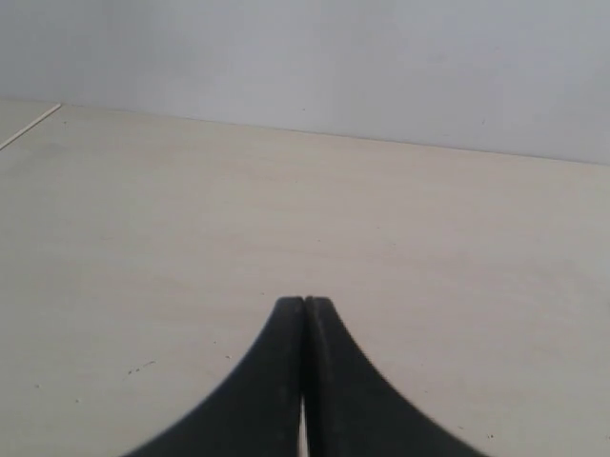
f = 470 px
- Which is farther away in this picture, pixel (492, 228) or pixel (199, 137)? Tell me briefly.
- I'd go with pixel (199, 137).
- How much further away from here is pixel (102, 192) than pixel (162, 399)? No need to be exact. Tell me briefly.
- It's 19cm deeper.
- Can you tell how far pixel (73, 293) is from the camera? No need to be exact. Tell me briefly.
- Its depth is about 37cm.
